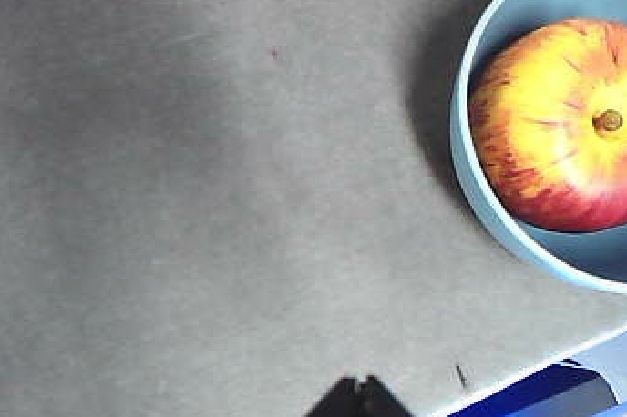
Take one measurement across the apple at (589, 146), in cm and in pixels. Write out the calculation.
True span ≈ 7.2 cm
Edge pixels: (558, 21), (609, 226)
Span in pixels = √((609 - 558)² + (226 - 21)²) = 211 px
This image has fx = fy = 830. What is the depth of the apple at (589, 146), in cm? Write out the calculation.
Distance from the camera = focal length · true span / span in pixels = 830 · 7.2 / 211 = 28.3 cm
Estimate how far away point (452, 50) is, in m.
0.332
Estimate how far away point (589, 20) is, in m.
0.281
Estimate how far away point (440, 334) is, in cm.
30.7
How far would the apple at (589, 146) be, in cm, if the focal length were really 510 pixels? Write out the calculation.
Distance from the camera = focal length · true span / span in pixels = 510 · 7.2 / 211 = 17.4 cm
